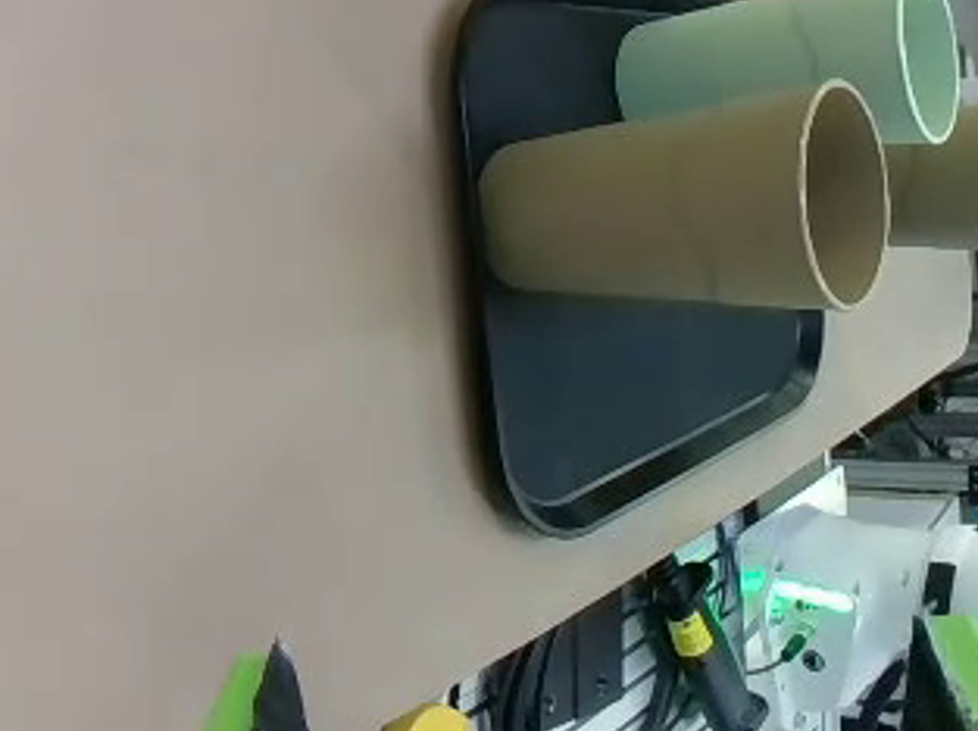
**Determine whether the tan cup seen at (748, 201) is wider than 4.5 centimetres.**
yes

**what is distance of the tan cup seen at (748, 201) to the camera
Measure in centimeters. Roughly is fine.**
39

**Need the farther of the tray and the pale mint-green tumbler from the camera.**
tray

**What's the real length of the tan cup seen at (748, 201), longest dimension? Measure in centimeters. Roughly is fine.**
17

